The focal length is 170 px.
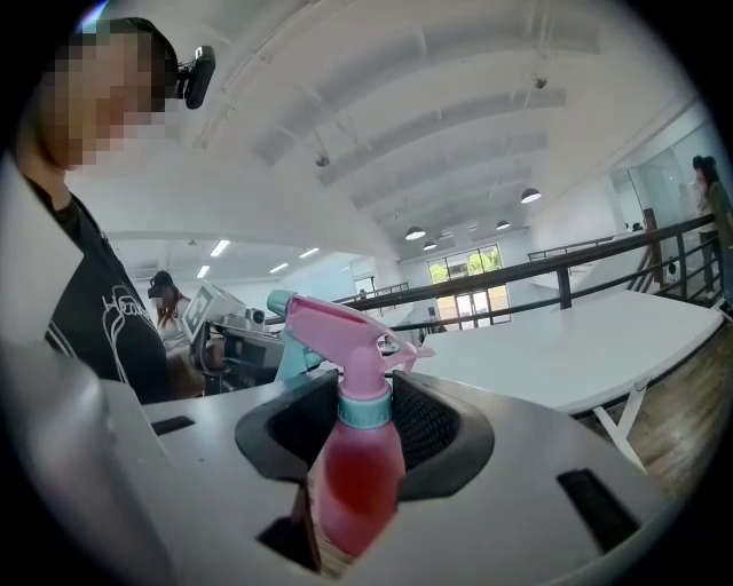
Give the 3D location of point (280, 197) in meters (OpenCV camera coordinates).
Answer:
(-1.787, -1.909, 3.088)

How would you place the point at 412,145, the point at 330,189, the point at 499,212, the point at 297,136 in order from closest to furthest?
1. the point at 297,136
2. the point at 412,145
3. the point at 330,189
4. the point at 499,212

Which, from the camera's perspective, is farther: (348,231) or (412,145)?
(348,231)

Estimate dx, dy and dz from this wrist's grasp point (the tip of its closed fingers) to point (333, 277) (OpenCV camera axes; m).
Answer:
(-1.357, -0.576, 6.879)

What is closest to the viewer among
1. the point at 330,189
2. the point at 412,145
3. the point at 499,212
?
the point at 412,145

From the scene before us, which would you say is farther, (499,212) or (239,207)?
(499,212)

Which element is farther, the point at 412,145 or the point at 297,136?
the point at 412,145

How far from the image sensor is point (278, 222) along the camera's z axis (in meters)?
3.150

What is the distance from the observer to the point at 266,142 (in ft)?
7.497

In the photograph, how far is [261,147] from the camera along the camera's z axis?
2.345 metres

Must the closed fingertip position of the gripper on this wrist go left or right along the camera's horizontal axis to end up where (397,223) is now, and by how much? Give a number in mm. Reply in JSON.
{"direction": "right", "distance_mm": 1267}

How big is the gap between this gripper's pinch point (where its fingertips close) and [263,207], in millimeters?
3729

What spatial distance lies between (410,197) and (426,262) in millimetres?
3069

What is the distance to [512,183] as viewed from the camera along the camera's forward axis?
169.66 inches

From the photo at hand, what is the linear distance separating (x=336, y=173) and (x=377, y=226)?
3133mm

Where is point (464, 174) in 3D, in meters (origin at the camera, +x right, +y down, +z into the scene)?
(2.956, -3.528, 4.285)

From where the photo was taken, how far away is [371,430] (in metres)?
0.095

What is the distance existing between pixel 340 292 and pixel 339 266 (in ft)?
3.521

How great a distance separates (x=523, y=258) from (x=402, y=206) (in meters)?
5.582

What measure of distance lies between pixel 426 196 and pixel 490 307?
5169 mm

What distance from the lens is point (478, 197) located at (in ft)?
17.122

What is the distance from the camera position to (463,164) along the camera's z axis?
12.877ft

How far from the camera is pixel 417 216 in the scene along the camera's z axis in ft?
20.909

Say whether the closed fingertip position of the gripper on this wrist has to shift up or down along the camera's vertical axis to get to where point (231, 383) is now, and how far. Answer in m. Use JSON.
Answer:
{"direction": "down", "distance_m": 0.084}

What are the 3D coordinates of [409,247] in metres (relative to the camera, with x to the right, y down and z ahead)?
(1.902, -1.918, 7.555)

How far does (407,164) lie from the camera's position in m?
3.969

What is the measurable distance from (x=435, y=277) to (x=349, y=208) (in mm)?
4577
